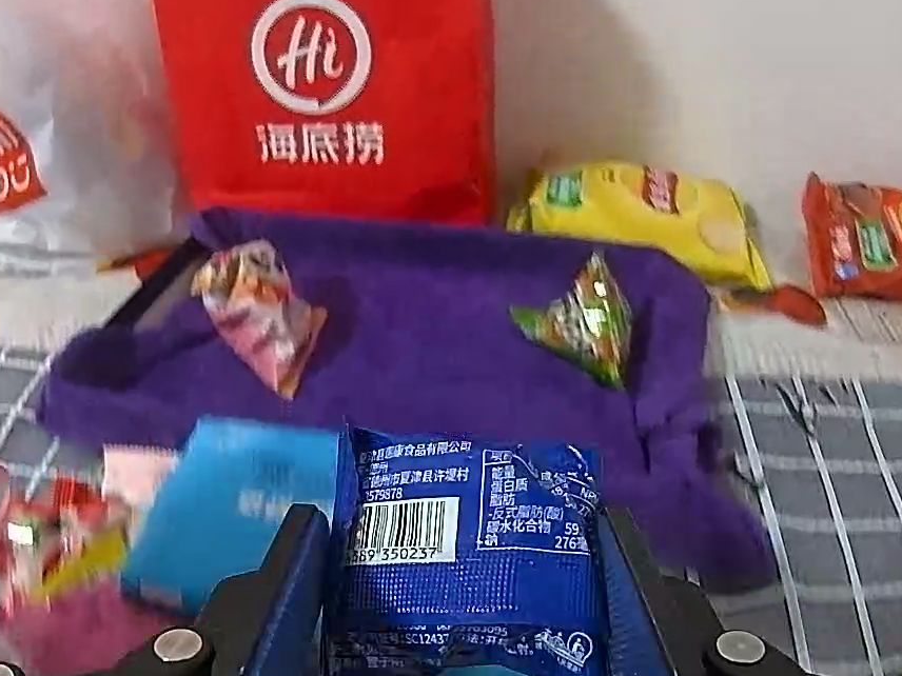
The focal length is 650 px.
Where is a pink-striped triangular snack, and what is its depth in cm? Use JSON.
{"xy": [257, 324], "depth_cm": 34.7}
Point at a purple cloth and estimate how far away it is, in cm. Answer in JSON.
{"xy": [447, 324], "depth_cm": 39.8}
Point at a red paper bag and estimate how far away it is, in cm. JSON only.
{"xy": [331, 61], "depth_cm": 38.4}
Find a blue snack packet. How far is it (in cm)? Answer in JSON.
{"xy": [468, 556], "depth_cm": 10.6}
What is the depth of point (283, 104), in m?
0.408
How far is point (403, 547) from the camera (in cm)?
10.9
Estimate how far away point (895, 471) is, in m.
0.296
